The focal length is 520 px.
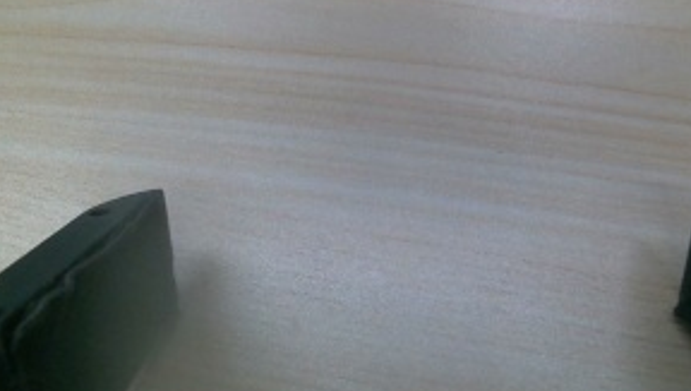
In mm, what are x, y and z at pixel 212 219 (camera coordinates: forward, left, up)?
(110, 27, -5)

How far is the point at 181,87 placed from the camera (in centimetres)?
12.4

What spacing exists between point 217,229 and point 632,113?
0.312 ft

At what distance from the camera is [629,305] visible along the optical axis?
98 millimetres

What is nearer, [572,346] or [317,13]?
[572,346]

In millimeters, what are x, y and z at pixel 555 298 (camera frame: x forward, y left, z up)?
(99, -41, -20)

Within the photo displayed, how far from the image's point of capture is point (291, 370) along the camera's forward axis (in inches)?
3.82

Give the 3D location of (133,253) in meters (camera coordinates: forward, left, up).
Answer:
(0.073, 0.029, -0.008)

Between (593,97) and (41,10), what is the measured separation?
13.9cm

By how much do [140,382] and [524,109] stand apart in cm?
9.4

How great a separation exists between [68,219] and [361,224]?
0.06 meters

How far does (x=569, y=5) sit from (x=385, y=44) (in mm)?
49

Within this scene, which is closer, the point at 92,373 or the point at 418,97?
the point at 92,373

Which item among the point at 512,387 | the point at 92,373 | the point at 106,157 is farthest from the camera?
the point at 106,157

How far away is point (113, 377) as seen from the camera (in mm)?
71

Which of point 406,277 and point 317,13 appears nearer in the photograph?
point 406,277

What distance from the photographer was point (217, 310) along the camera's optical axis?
0.10m

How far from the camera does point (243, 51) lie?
5.01 inches

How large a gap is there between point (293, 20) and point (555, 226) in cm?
7.9

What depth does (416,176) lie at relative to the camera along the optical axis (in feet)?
0.36

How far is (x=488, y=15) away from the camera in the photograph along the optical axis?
0.13m

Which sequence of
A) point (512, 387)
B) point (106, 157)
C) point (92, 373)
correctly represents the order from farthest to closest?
point (106, 157)
point (512, 387)
point (92, 373)

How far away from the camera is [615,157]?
110mm
